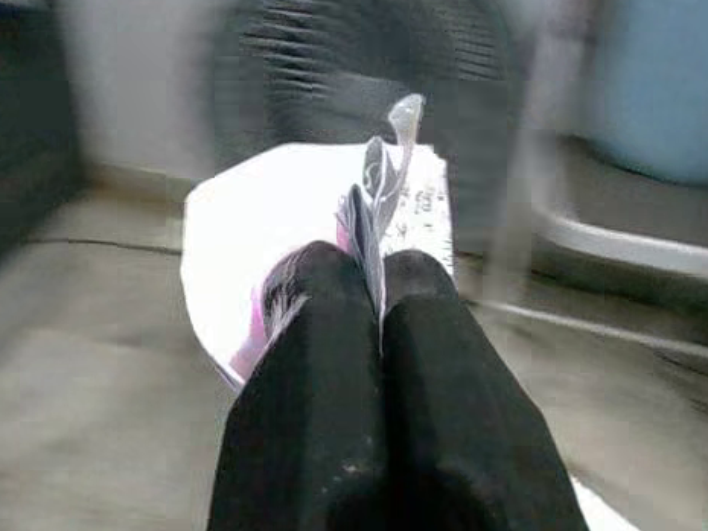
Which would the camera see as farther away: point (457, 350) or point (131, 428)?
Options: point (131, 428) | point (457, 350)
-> point (131, 428)
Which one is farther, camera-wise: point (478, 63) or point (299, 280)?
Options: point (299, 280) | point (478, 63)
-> point (478, 63)
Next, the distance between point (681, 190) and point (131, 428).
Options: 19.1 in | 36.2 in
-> 36.2 in
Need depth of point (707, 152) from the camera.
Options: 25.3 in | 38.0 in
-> 38.0 in
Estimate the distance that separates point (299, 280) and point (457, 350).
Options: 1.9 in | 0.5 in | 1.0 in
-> 1.0 in
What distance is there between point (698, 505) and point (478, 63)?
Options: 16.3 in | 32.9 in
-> 32.9 in
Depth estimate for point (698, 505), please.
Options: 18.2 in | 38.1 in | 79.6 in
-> 38.1 in
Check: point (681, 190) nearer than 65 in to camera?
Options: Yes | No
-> Yes
